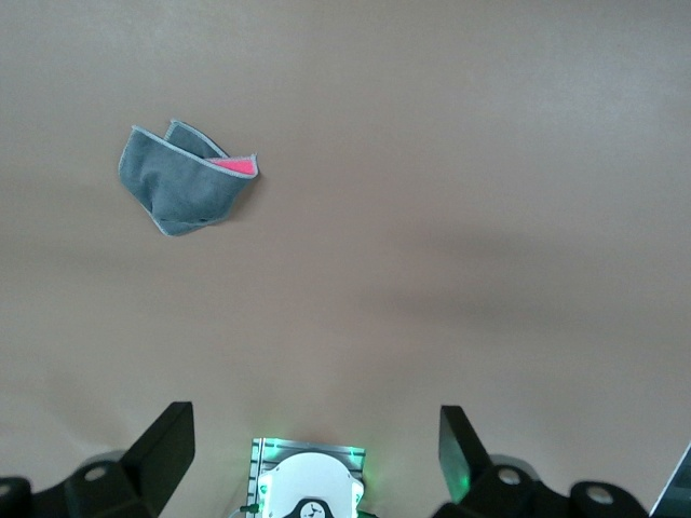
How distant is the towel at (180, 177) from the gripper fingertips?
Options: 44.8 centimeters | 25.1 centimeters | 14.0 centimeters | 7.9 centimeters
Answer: 44.8 centimeters
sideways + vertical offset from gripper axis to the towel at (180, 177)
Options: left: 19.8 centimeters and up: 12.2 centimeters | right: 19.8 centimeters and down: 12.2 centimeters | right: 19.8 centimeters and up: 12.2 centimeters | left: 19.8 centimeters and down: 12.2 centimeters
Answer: left: 19.8 centimeters and up: 12.2 centimeters
